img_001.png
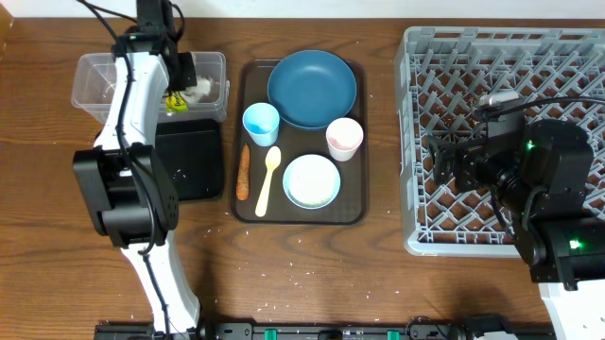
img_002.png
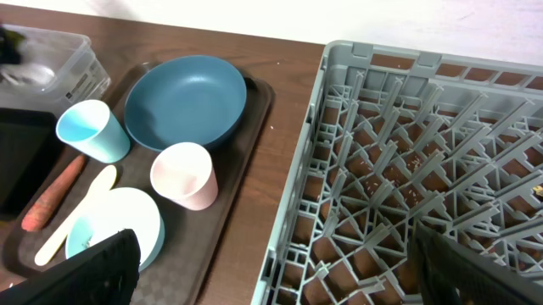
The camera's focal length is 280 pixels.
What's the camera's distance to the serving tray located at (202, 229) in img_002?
38.7 cm

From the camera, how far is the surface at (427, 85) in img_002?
42.8 cm

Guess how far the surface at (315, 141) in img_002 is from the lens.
42.0 cm

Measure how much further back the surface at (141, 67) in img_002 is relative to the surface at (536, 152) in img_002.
15.4 cm

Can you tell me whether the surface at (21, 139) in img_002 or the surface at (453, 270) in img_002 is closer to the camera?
The surface at (453, 270) in img_002

